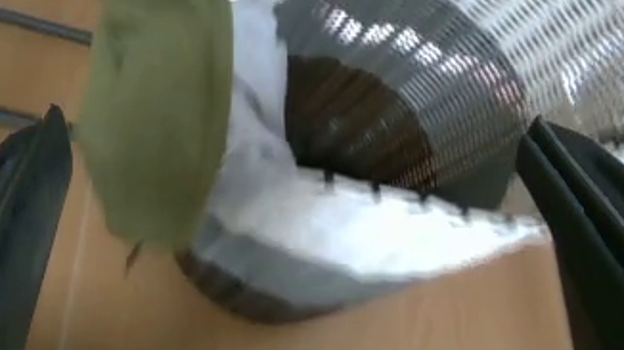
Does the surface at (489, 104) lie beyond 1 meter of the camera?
No.
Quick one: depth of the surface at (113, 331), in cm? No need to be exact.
Depth: 71 centimeters.
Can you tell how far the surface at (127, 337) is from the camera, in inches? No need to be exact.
Somewhere near 28 inches.
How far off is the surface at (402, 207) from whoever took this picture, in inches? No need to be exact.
About 17 inches from the camera.
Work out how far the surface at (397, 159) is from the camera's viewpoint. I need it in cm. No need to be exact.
About 93 centimeters.
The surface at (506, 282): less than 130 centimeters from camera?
Yes.
